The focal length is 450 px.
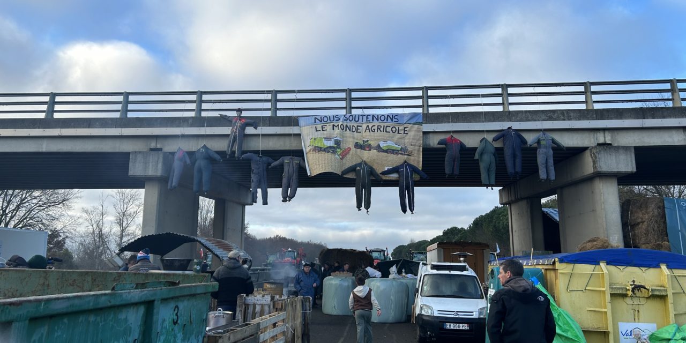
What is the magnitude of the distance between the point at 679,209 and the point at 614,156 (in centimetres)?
303

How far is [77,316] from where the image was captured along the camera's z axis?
2.47m

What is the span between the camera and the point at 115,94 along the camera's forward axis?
17.5 metres

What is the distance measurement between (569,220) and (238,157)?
12827 mm

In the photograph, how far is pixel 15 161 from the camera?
719 inches

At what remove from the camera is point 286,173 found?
55.2 feet

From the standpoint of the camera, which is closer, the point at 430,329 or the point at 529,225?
the point at 430,329

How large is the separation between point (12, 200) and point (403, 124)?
117 feet

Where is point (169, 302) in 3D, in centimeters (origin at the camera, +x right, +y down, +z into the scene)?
(-130, 98, 338)

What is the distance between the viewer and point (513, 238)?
2409 centimetres

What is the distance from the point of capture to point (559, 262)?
26.7ft

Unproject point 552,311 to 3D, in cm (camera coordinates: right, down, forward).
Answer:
(356, 238, 766)

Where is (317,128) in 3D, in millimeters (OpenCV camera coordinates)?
(-939, -1559, 16312)

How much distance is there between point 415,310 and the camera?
12.0 metres

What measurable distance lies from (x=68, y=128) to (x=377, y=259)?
71.6 feet

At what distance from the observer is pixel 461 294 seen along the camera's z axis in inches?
442

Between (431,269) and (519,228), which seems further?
(519,228)

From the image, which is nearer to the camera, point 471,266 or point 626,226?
point 626,226

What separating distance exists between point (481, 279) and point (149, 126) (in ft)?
49.9

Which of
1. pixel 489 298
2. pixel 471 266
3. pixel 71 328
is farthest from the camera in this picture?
pixel 471 266

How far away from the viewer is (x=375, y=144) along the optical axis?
53.7 ft

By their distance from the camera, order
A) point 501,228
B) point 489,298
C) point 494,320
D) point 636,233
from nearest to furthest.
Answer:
point 494,320, point 489,298, point 636,233, point 501,228

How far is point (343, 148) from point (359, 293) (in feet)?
27.5
